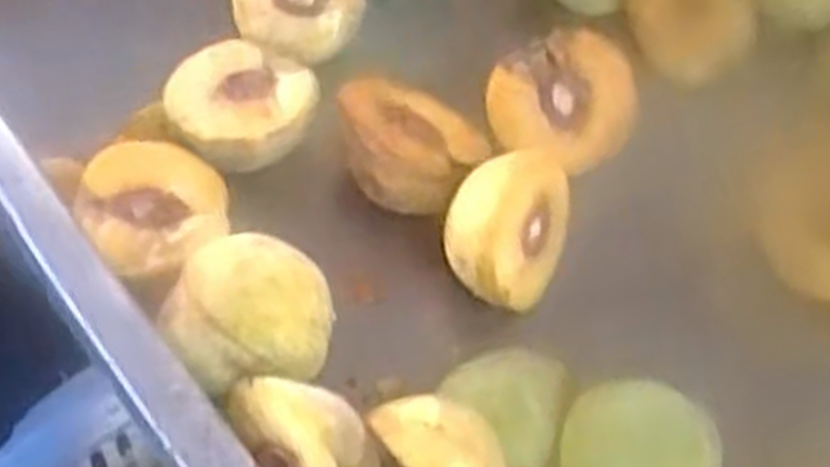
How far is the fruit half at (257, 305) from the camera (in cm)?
43.0
